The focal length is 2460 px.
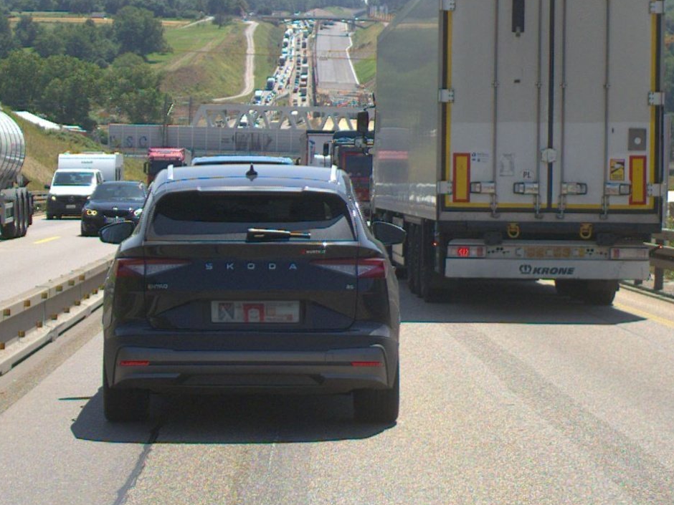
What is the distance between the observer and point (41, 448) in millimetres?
13901

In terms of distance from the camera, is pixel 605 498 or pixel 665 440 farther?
pixel 665 440

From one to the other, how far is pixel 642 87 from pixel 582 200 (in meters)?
1.44

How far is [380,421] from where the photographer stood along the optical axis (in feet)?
48.9

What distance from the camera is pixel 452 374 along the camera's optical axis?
771 inches

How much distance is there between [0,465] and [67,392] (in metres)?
4.37

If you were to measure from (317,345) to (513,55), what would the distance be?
14.3m

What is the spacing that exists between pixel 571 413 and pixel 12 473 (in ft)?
16.2

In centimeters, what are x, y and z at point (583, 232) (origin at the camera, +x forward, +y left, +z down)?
(2780, -278, -23)

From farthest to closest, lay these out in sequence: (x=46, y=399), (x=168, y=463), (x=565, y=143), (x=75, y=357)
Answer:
(x=565, y=143) → (x=75, y=357) → (x=46, y=399) → (x=168, y=463)

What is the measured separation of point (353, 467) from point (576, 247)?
1511 cm

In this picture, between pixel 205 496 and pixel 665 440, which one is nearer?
pixel 205 496

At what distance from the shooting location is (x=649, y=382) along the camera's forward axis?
18972mm

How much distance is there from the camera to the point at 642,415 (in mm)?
16355

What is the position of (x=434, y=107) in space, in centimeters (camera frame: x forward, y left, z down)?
(3309, -131, -194)

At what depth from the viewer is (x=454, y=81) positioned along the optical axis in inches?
1120

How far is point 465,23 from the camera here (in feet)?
90.4

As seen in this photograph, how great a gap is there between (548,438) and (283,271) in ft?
6.67

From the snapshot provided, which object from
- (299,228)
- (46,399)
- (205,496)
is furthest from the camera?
(46,399)

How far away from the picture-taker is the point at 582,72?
1092 inches

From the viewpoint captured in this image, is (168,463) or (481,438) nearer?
(168,463)

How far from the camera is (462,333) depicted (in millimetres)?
24950

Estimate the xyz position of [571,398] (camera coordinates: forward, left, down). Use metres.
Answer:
(17.55, -1.67, 1.04)
